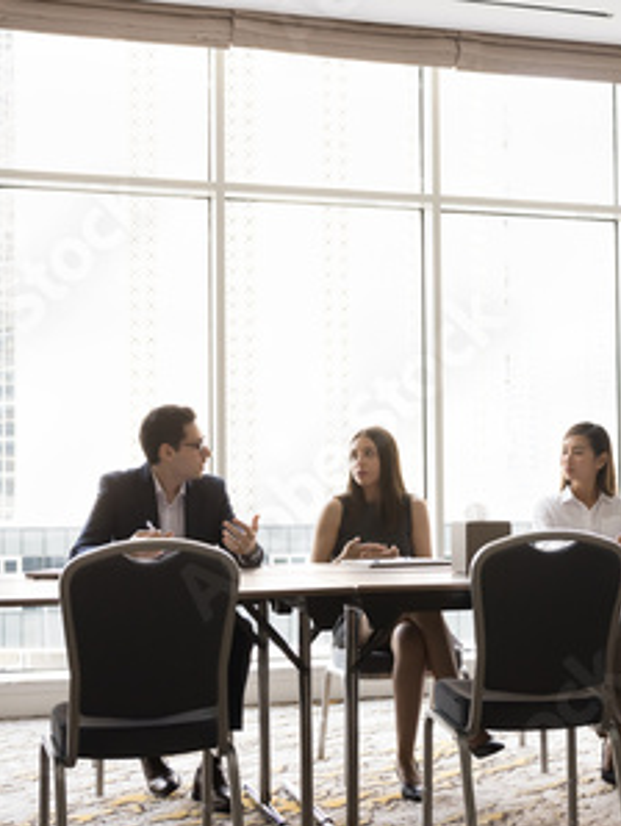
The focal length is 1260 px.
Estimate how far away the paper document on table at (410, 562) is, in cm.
396.9
